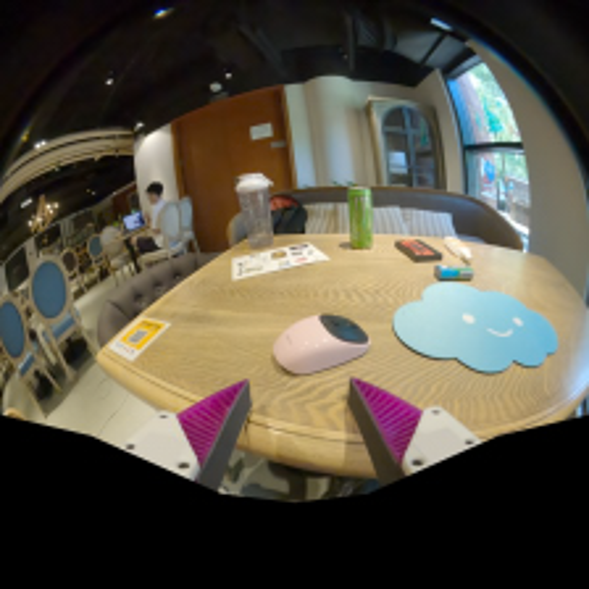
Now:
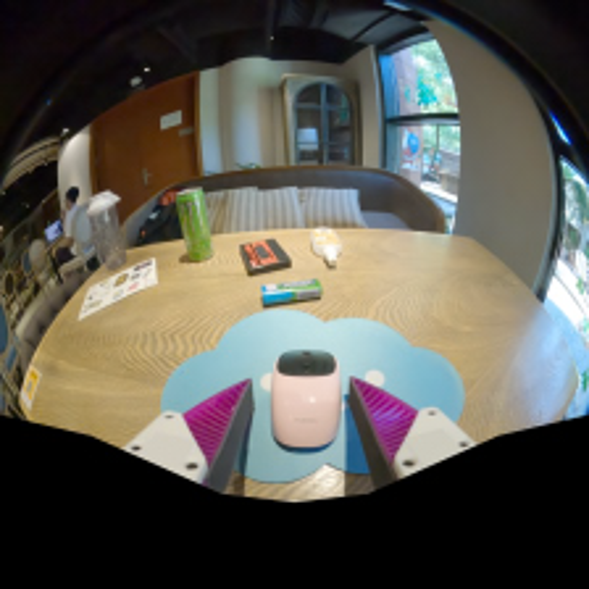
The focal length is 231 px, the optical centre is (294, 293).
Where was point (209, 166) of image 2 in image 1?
[303, 180]
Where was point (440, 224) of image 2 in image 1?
[519, 246]
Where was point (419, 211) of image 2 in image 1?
[501, 236]
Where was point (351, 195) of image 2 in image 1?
[446, 218]
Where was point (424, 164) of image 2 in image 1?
[501, 192]
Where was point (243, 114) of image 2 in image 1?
[334, 132]
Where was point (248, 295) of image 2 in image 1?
[423, 273]
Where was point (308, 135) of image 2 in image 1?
[398, 158]
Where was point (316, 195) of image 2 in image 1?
[418, 216]
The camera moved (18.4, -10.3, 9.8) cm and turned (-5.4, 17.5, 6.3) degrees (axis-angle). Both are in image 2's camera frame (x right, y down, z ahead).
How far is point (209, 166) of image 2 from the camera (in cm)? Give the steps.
Match in image 1: (303, 180)
Lens distortion: too large to triangulate
Depth ≈ 240.7 cm
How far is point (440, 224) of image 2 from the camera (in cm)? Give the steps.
Match in image 1: (519, 246)
Lens distortion: too large to triangulate
Depth ≈ 93.5 cm
